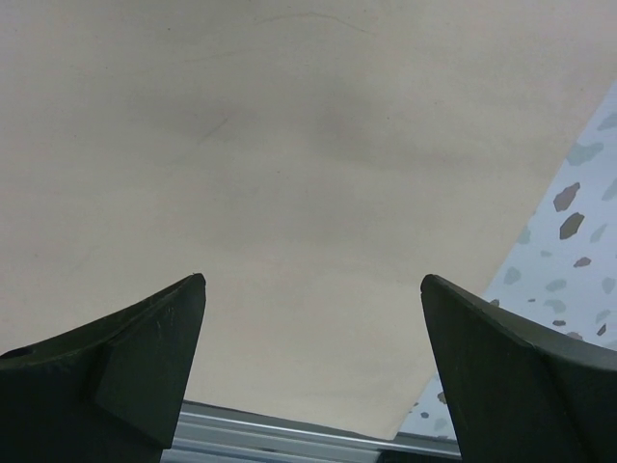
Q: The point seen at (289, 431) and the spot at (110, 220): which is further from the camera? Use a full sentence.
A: Seen from the camera, of the point seen at (289, 431) and the spot at (110, 220) the further one is the point seen at (289, 431).
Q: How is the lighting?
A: Rather dim, with soft shadows
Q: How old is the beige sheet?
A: I can't tell its age from the photo.
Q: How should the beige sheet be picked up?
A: Pinch it by an edge
